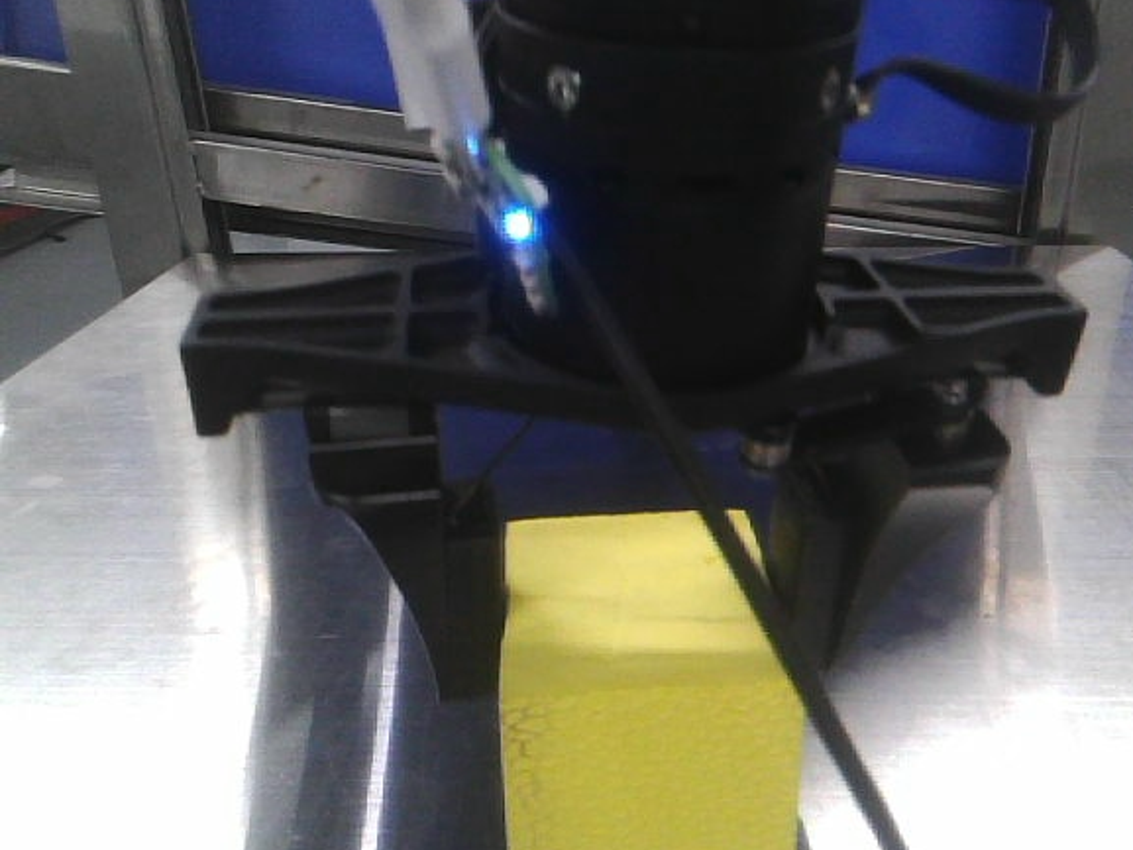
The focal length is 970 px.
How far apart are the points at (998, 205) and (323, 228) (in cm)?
50.4
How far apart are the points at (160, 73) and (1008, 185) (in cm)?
59.2
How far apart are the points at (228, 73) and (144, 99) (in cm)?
9.7
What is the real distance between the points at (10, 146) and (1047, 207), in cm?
72.7
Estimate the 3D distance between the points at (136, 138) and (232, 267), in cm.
11.0
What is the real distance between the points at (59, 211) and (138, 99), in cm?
16.7
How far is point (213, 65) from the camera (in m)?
0.709
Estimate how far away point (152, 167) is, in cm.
63.8
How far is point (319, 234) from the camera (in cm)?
73.9
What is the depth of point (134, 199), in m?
0.647
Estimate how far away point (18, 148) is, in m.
0.689
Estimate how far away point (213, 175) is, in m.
0.655
